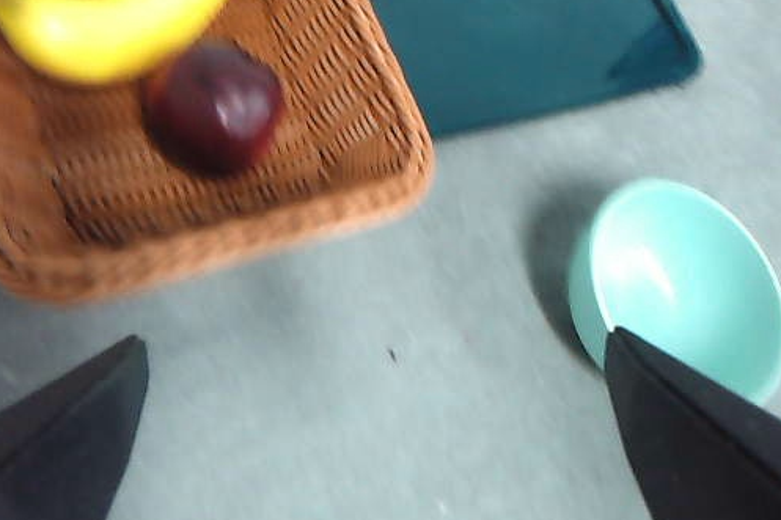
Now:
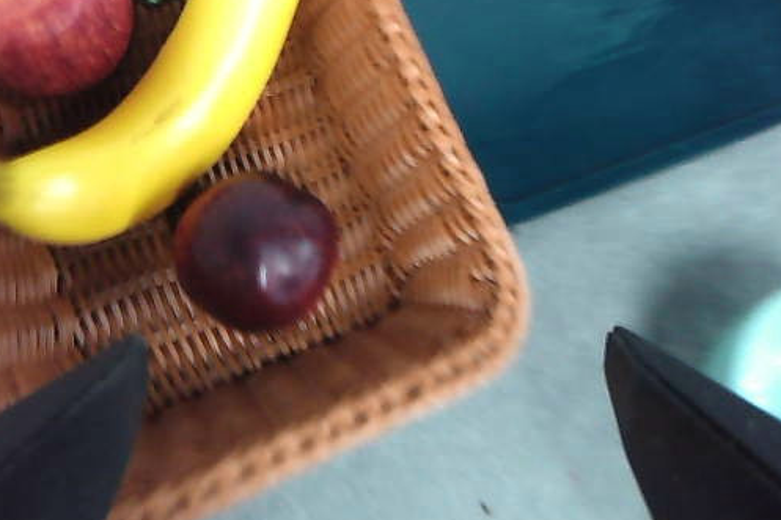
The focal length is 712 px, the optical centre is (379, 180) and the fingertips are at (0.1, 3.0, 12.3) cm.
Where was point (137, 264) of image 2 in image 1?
[108, 125]
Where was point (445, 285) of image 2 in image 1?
[366, 154]
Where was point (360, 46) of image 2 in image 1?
out of view
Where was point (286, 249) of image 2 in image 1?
[245, 91]
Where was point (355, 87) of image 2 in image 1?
[300, 3]
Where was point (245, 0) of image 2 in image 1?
out of view
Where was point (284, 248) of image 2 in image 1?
[243, 90]
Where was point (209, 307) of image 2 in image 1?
[172, 156]
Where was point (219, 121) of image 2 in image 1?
[189, 8]
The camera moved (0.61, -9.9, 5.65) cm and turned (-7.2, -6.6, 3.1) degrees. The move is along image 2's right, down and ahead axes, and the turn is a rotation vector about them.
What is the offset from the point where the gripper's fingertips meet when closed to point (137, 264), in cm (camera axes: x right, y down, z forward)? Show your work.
Same point in image 1: (108, 125)
Lens distortion: small
Without the rotation = (108, 125) rotated by (7.2, 6.6, -3.1) degrees = (190, 50)
Parallax in y = 50 - 264 = -214 px
Pixels from centre = 50 - 180 = -130 px
Depth = (focal length * move down - pixels from centre * move ahead) / parallax = (712 * (-9.9) - (-130) * 5.65) / (-214) = (-7048.8 - (-734.5)) / (-214) = -6314.3 / (-214) = 29.5 cm
Right of the camera = (x - centre x) * depth / focal length = (137 - 379) * 29.5 / 712 = -10.0 cm
Down from the camera = (y - centre y) * depth / focal length = (264 - 180) * 29.5 / 712 = 3.5 cm
Offset = (right, down, depth) - fingertips = (-10.0, 3.5, 29.5) - (0.1, 3.0, 12.3) = (-10.1, 0.5, 17.2) cm
Is that point where the fingertips would close? no
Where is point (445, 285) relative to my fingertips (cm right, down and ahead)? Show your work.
Same point in image 1: (366, 154)
Lens distortion: small
Without the rotation = (366, 154) rotated by (7.2, 6.6, -3.1) degrees = (445, 62)
Parallax in y = 62 - 285 = -223 px
Pixels from centre = 62 - 180 = -118 px
Depth = (focal length * move down - pixels from centre * move ahead) / parallax = (712 * (-9.9) - (-118) * 5.65) / (-223) = (-7048.8 - (-666.7)) / (-223) = -6382.1 / (-223) = 28.6 cm
Right of the camera = (x - centre x) * depth / focal length = (445 - 379) * 28.6 / 712 = 2.7 cm
Down from the camera = (y - centre y) * depth / focal length = (285 - 180) * 28.6 / 712 = 4.2 cm
Offset = (right, down, depth) - fingertips = (2.7, 4.2, 28.6) - (0.1, 3.0, 12.3) = (2.6, 1.2, 16.3) cm
Is that point where the fingertips would close? no
